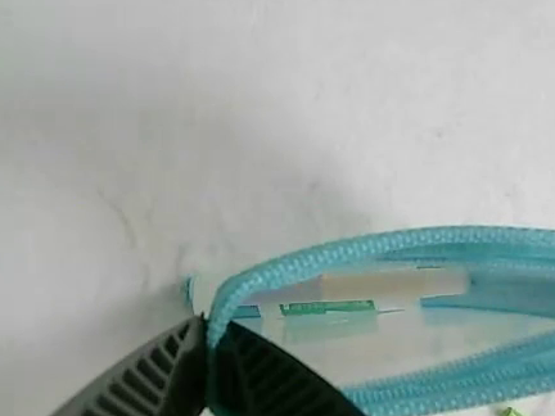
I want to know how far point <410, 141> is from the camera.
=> 11.7 inches
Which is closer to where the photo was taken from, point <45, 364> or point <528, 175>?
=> point <45, 364>
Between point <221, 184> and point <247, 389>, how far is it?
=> 7.0 inches
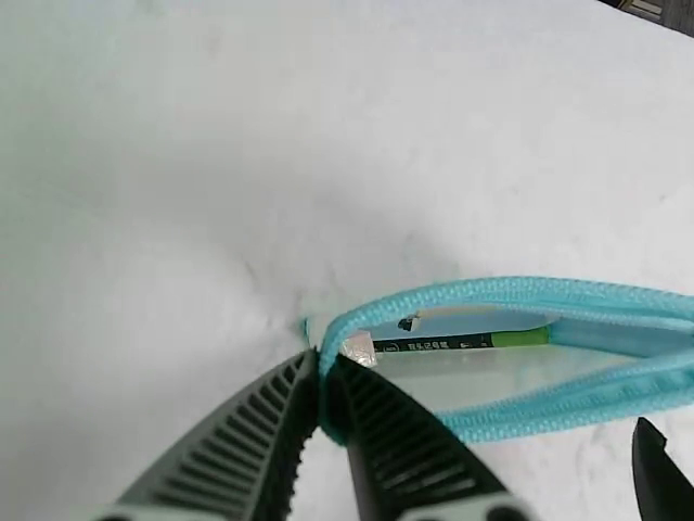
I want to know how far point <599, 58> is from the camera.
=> 12.4 inches
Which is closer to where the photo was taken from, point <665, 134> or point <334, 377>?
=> point <334, 377>
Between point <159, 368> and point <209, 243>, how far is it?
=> 2.9 inches
